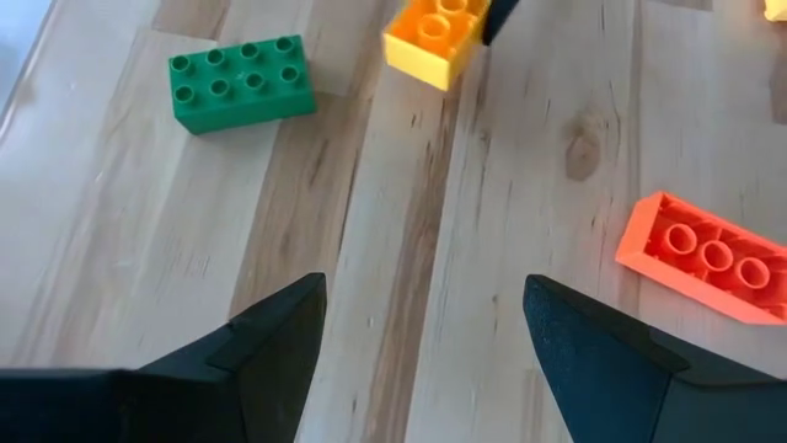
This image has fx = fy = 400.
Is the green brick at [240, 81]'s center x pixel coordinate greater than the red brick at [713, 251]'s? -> no
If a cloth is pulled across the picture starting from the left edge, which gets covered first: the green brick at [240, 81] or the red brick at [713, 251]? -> the green brick
